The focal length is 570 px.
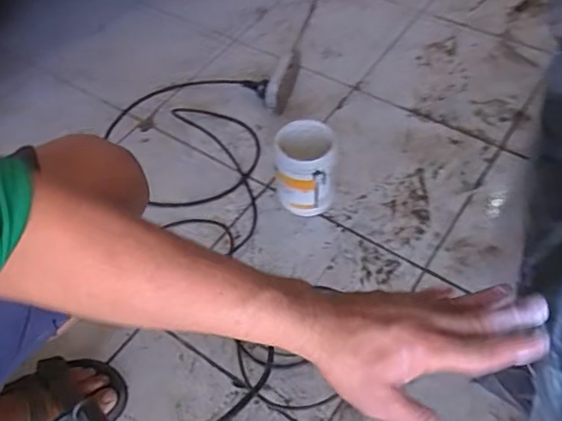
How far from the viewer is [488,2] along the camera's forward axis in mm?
1261

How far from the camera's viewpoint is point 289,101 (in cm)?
111.8

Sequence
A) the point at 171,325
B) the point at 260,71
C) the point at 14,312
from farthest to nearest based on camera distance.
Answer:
the point at 260,71 > the point at 14,312 > the point at 171,325

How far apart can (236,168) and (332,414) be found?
1.478 ft

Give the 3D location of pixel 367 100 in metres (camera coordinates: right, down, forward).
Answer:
(0.166, -0.212, 1.095)

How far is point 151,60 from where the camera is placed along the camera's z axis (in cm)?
123.0

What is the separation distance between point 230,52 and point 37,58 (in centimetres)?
41.1

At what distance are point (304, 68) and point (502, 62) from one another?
393mm

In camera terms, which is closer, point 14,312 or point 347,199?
point 14,312

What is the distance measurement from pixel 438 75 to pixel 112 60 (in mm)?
691

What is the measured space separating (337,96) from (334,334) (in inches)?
29.63

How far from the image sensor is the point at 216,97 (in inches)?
43.42

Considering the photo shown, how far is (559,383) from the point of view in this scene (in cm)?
48.1

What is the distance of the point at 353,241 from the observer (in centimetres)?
91.5

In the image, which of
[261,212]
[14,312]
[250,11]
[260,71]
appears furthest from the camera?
[250,11]

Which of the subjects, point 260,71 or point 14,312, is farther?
point 260,71

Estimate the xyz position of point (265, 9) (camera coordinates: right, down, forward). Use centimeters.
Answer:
(-3.6, -45.4, 127.0)

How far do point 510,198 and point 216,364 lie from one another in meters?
0.532

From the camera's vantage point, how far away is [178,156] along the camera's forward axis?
1029mm

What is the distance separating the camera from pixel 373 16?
1255mm

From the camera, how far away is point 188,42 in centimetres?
124.8

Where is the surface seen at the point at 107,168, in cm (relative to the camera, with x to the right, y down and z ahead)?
(-15.2, -3.7, 49.4)

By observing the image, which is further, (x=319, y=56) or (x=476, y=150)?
(x=319, y=56)
